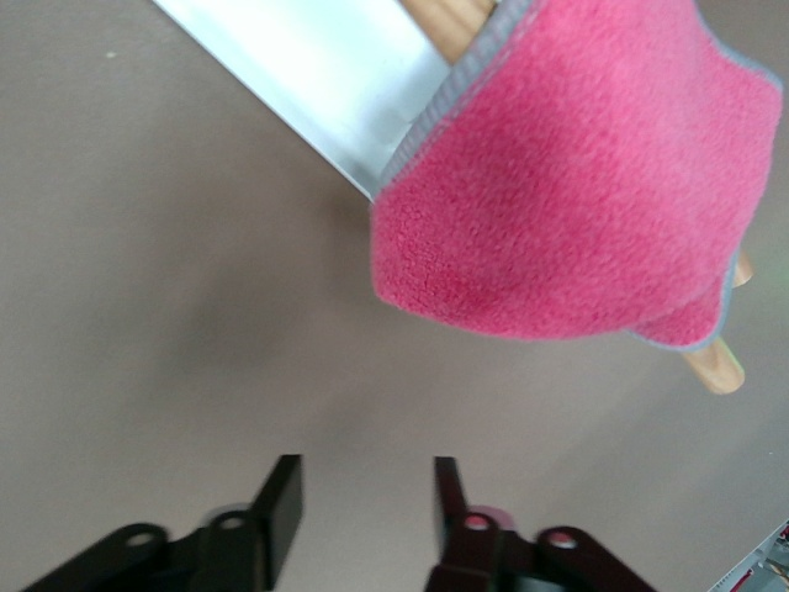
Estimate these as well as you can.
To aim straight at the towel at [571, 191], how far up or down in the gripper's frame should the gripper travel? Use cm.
Up: 9 cm

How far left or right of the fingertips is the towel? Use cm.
Right: 5 cm

